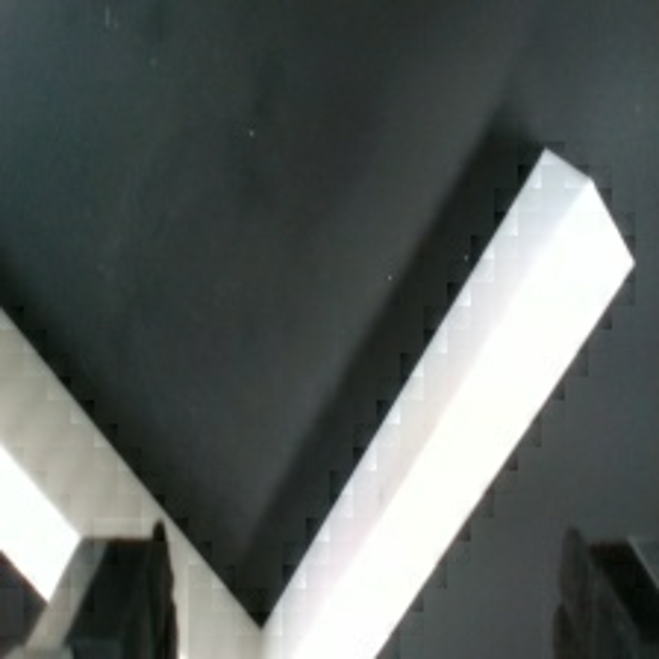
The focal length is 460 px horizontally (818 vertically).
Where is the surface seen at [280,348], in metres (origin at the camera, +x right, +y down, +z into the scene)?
(-0.019, 0.005, 0.170)

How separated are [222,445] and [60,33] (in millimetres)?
94

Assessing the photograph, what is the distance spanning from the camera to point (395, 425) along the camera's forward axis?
16.7 cm

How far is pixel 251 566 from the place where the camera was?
0.188 m

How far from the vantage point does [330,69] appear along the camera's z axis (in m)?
0.150

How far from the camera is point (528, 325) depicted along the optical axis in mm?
137

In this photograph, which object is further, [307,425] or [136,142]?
[307,425]

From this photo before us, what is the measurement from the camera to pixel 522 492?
0.601 ft

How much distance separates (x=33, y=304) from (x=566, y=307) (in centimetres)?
17.7

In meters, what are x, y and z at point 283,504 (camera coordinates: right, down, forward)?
(-0.020, 0.040, 0.183)

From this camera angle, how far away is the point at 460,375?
14.5 centimetres

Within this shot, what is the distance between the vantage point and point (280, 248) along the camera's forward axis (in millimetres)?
162

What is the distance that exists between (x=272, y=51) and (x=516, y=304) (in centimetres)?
8.7

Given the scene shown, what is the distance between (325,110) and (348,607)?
0.094 metres

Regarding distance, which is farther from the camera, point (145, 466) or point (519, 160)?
point (145, 466)

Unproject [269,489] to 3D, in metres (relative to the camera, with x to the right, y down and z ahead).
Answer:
(-0.025, 0.036, 0.181)

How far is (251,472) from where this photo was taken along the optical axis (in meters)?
0.180

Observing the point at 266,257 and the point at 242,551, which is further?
the point at 242,551

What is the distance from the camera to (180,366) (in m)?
0.171

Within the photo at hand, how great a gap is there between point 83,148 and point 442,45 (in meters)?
0.119
